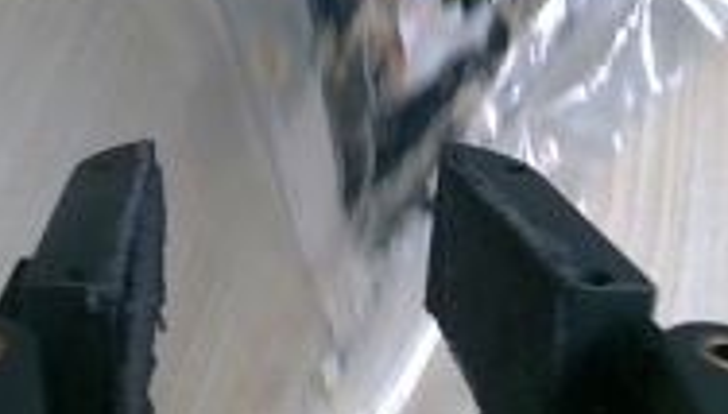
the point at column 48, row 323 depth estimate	7 cm
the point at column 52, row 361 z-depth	7 cm
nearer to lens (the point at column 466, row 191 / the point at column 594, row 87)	the point at column 466, row 191
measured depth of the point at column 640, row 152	22 cm
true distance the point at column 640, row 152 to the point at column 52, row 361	18 cm
